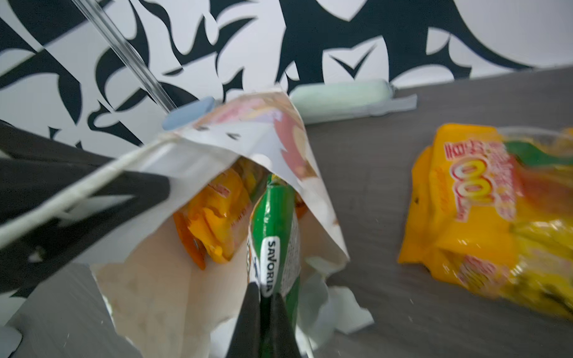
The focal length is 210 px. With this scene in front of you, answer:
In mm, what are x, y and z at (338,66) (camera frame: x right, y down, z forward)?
(101, -212, 431)

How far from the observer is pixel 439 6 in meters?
0.323

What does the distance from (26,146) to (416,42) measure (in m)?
0.471

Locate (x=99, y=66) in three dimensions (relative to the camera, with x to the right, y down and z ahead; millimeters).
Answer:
(-506, -285, 544)

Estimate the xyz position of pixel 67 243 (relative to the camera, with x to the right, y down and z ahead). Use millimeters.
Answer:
(-113, 31, 101)

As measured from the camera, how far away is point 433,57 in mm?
368

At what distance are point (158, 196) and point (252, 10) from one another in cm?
43.2

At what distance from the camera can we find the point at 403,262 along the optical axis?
216mm

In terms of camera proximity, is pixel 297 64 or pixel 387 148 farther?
pixel 297 64

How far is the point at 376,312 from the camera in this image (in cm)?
20.4

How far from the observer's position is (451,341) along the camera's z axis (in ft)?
0.583

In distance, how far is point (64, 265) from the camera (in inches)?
4.01

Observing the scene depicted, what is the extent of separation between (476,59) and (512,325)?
35.7cm

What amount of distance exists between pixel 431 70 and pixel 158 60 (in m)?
0.665

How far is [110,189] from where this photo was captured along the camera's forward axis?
0.098 metres

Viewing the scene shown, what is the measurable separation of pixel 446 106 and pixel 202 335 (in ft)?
1.429

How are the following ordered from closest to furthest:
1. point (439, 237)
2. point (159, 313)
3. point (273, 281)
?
1. point (273, 281)
2. point (439, 237)
3. point (159, 313)

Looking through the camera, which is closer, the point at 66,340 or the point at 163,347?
the point at 163,347

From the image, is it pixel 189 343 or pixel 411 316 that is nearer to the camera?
pixel 411 316

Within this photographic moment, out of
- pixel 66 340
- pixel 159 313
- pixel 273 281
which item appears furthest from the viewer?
pixel 66 340

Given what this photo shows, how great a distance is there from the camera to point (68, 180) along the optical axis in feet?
0.284

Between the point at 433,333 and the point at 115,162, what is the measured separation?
261 mm

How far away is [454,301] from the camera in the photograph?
19.2 centimetres
